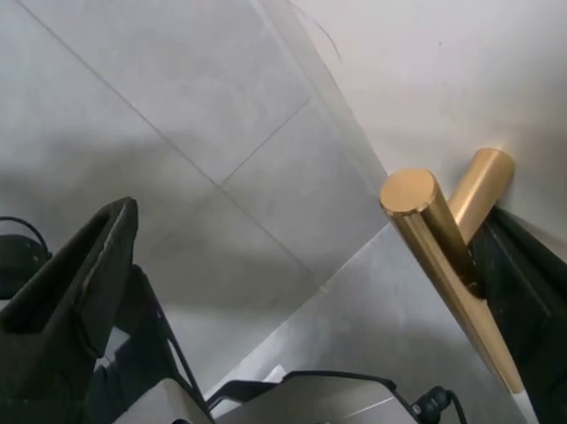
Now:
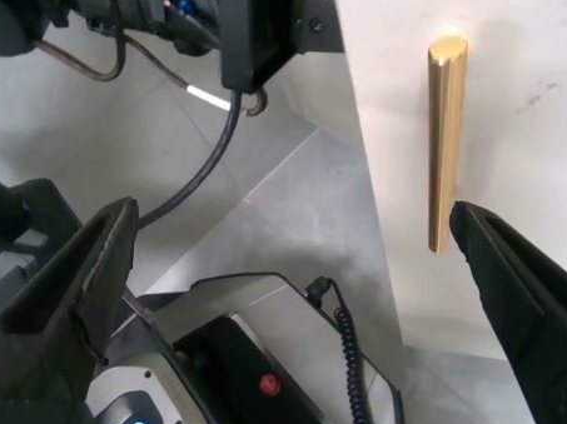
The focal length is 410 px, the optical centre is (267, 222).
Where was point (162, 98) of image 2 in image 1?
[217, 198]
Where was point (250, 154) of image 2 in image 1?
[325, 241]
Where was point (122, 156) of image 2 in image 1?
[178, 255]
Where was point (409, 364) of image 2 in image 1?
out of view
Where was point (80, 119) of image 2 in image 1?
[133, 225]
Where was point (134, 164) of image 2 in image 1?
[192, 261]
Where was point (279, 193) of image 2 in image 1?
[359, 284]
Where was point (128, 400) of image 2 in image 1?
out of view
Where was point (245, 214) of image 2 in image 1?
[320, 303]
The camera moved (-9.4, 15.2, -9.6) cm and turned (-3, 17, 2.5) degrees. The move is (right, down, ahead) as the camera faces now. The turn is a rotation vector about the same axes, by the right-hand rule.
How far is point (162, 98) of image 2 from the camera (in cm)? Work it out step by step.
Match in image 1: (217, 198)
Lens distortion: small
Corrected for the turn = (217, 198) rotated by (3, -17, -2.5) degrees = (83, 178)
Disparity in y = 178 - 98 = 80 px
Pixels from centre = 178 - 222 = -44 px
Depth = (focal length * move down - pixels from centre * move ahead) / disparity = (410 * 15.2 - (-44) * (-9.6)) / 80 = (6232 - 422.4) / 80 = 5809.6 / 80 = 72.6 cm
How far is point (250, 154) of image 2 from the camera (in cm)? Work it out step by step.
Match in image 1: (325, 241)
Lens distortion: small
Corrected for the turn = (325, 241) rotated by (3, -17, -2.5) degrees = (203, 220)
Disparity in y = 220 - 154 = 66 px
Pixels from centre = 220 - 222 = -2 px
Depth = (focal length * move down - pixels from centre * move ahead) / disparity = (410 * 15.2 - (-2) * (-9.6)) / 66 = (6232 - 19.2) / 66 = 6212.8 / 66 = 94.1 cm
